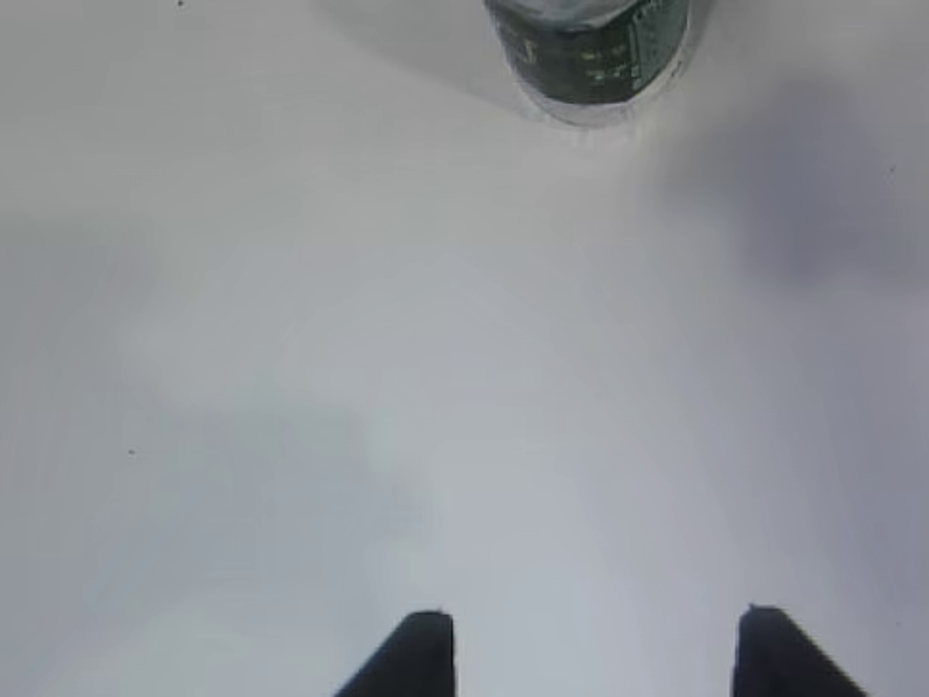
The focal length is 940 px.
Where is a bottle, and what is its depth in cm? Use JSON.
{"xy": [588, 58], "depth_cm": 26.2}
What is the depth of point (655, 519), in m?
0.31
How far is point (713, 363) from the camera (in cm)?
31.3
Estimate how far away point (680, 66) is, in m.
0.32
